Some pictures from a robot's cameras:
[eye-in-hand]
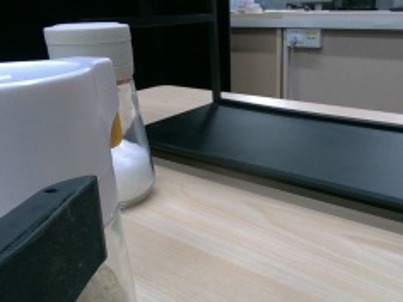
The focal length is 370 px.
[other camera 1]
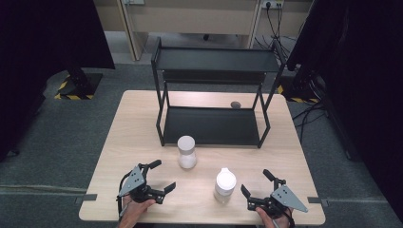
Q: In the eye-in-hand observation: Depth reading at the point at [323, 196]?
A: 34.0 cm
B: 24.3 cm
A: B
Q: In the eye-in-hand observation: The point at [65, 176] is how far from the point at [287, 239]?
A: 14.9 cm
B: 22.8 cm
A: A
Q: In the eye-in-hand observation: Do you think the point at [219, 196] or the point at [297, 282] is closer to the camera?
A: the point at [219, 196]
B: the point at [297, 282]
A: B
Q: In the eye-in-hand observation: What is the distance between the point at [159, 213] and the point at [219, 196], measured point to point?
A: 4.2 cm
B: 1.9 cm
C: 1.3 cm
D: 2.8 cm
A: A
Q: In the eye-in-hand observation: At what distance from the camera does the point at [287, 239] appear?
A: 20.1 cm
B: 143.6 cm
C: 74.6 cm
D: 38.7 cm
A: A
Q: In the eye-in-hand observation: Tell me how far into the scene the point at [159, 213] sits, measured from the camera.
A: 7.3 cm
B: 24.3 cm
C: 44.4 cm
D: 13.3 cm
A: B
